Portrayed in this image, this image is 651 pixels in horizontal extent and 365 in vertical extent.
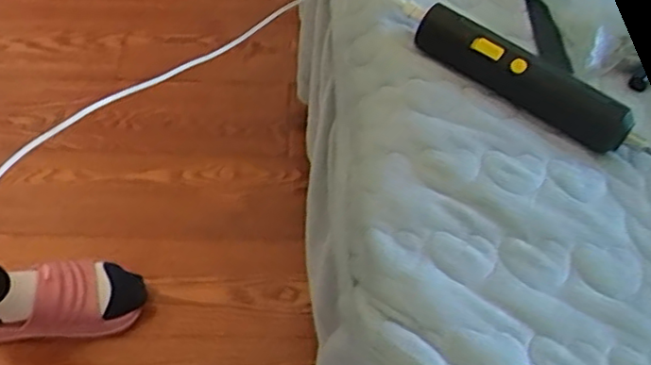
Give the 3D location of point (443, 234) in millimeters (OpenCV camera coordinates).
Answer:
(73, 32, 391)

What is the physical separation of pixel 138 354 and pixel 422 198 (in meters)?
0.554

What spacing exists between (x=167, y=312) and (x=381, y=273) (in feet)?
1.769

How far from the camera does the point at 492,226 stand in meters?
0.396

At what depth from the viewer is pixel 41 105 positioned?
3.349 ft

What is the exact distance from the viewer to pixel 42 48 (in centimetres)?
106.6

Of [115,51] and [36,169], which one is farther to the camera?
[115,51]

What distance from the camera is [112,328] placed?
800 millimetres

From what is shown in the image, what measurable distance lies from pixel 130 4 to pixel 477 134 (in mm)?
886

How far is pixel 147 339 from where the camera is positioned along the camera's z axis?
2.711 feet

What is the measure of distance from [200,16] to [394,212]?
0.839 metres

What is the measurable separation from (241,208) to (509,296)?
2.014 ft

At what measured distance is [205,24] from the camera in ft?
3.624

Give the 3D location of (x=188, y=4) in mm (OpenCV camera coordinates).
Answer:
(-251, -327, 1155)

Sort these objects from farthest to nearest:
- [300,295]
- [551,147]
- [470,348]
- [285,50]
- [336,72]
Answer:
[285,50] → [300,295] → [336,72] → [551,147] → [470,348]

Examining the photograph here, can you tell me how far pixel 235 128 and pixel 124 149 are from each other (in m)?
0.177

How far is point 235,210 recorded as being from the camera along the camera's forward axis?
36.76 inches

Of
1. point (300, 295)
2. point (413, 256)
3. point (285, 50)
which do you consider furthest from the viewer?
point (285, 50)

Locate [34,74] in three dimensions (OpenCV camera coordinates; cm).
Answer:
(-48.5, -18.1, 104.8)

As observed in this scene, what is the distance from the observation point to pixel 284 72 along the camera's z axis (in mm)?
1057

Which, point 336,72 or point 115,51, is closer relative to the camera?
point 336,72

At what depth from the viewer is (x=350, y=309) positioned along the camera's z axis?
1.262 ft
